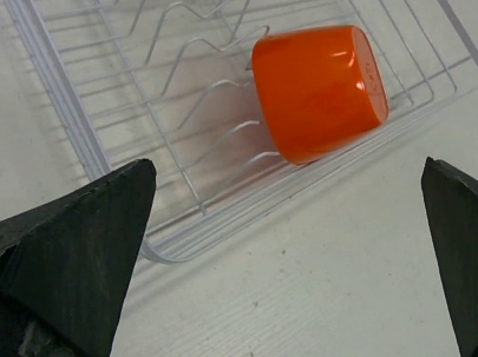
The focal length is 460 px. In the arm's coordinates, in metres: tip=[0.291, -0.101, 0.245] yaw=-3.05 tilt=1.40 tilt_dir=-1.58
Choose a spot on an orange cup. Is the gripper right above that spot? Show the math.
Orange cup: pixel (320, 88)
Going straight down, the gripper lands at: (115, 293)
Error right in the image ≈ 0.090 m
Error up in the image ≈ 0.133 m
Image right, in the arm's axes = (cos(yaw), sin(yaw)) = (cos(-3.05), sin(-3.05)) = (-0.996, -0.091)
Image up, in the arm's axes = (-sin(yaw), cos(yaw)) = (0.091, -0.996)
Move = error right · image right + error up · image up = 0.090 · (-0.996, -0.091) + 0.133 · (0.091, -0.996) = (-0.078, -0.141) m
Goal = tip + move = (0.291, -0.101) + (-0.078, -0.141) = (0.213, -0.242) m
Length of the move = √((-0.078)² + (-0.141)²) = 0.161 m
Lined up (within 0.02 m)? 0.161 ≥ 0.02, so no
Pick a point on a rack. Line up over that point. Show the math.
Rack: pixel (142, 65)
Going straight down, the gripper lands at: (115, 293)
Error right in the image ≈ -0.018 m, after correcting for the viewing angle (in raw pixels, the point is right of the landing spot)
Error up in the image ≈ 0.183 m
Image right, in the arm's axes = (cos(yaw), sin(yaw)) = (cos(-3.05), sin(-3.05)) = (-0.996, -0.091)
Image up, in the arm's axes = (-sin(yaw), cos(yaw)) = (0.091, -0.996)
Move = error right · image right + error up · image up = -0.018 · (-0.996, -0.091) + 0.183 · (0.091, -0.996) = (0.035, -0.181) m
Goal = tip + move = (0.291, -0.101) + (0.035, -0.181) = (0.326, -0.282) m
Length of the move = √(0.035² + (-0.181)²) = 0.184 m
Lined up to begin with (within 0.02 m)? 0.184 ≥ 0.02, so no
